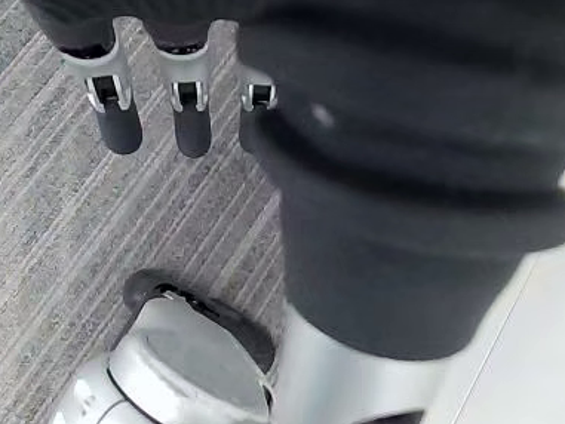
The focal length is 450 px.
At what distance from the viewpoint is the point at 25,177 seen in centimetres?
50.5

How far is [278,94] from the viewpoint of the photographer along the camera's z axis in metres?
0.062

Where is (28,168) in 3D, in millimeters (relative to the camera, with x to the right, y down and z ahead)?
(-293, -51, 507)

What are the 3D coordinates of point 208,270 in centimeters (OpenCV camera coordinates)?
(-8.7, 6.8, 52.4)

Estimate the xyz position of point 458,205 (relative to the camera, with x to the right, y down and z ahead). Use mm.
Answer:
(20, -1, 53)

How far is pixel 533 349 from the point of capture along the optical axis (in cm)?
41.1

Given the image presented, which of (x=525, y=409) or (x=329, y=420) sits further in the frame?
(x=525, y=409)

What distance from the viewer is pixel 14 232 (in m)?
0.497

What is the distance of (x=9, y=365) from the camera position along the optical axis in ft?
1.587

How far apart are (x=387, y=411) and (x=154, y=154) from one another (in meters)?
0.499

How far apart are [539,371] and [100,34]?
0.421 metres

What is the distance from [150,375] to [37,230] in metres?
0.348

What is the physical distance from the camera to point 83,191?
0.513 meters

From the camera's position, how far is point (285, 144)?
0.060 m

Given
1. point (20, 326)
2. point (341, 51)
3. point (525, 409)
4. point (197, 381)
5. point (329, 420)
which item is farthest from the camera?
point (20, 326)

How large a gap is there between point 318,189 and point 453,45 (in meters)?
0.022

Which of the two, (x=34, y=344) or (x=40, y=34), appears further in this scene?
(x=40, y=34)

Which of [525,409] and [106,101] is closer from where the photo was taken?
[106,101]

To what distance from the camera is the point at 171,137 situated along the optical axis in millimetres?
537

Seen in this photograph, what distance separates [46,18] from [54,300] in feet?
1.581

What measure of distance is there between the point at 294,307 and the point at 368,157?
31mm

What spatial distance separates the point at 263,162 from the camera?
6.8 centimetres

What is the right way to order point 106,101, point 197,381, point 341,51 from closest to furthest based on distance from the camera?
point 341,51 < point 106,101 < point 197,381
